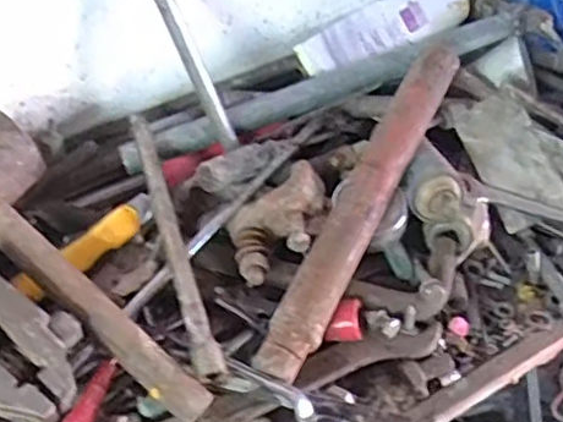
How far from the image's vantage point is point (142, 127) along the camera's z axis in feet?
2.097

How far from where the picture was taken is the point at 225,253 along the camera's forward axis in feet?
2.033

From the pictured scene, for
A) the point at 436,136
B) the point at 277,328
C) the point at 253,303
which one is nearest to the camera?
the point at 277,328

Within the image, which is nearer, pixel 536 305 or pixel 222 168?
pixel 222 168

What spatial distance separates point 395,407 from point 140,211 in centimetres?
26.3

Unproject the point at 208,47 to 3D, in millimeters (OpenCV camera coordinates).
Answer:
(-67, -150, 676)

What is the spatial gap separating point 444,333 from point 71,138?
369 millimetres

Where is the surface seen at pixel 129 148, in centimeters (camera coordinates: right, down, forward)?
(-13.3, -5.4, 64.0)

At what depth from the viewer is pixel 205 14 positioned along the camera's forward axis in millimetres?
655

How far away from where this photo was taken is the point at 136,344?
516 mm

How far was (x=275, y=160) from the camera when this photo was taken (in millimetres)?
646

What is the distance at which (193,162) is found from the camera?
0.682 m

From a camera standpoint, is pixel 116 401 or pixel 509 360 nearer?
pixel 116 401

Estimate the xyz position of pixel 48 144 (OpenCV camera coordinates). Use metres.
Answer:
(-0.199, -0.056, 0.628)

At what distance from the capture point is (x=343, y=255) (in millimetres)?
595

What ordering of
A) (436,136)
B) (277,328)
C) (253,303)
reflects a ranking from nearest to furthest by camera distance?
(277,328) → (253,303) → (436,136)

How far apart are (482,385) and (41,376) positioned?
0.353 metres

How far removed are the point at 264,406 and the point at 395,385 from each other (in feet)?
0.402

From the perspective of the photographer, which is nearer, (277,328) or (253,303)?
(277,328)

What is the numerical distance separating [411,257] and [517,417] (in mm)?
1030

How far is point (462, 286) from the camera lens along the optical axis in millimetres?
658

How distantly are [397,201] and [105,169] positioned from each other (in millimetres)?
267

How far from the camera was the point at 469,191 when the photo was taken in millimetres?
699
